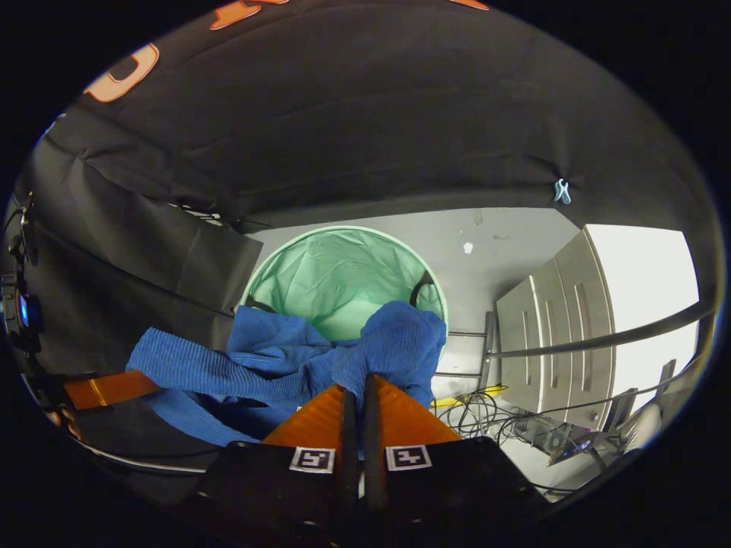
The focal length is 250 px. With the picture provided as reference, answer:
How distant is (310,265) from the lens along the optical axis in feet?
1.748

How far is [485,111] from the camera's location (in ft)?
1.756

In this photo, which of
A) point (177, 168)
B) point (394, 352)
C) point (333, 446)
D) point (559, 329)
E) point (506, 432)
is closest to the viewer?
point (333, 446)

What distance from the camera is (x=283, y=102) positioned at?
0.465 metres

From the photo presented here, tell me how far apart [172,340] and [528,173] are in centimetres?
123.1

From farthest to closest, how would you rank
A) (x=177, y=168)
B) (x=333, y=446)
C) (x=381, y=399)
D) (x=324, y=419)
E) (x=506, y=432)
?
(x=177, y=168) > (x=506, y=432) > (x=381, y=399) > (x=324, y=419) > (x=333, y=446)

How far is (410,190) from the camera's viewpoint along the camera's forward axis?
0.923 meters

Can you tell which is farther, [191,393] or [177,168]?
[177,168]

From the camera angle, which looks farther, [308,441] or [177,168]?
[177,168]

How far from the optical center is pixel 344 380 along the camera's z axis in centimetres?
13.7

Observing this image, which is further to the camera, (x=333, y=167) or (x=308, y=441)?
(x=333, y=167)

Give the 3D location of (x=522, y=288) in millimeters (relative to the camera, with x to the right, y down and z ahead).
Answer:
(422, 40, 562)

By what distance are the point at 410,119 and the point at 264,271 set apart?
62.8 cm

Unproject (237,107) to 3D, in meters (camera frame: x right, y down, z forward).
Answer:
(-0.327, -0.505, 0.437)

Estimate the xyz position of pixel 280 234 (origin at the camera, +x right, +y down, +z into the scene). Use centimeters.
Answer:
(-40.0, -21.7, 110.2)

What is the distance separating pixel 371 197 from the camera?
0.953 metres

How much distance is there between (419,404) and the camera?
0.367ft

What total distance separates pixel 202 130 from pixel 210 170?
0.201m

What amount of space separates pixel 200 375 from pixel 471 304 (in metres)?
0.828

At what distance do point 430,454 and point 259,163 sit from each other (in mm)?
877

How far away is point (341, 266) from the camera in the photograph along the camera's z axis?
583 mm

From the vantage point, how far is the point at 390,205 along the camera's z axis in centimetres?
98.7

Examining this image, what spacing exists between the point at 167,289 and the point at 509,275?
1.319 metres
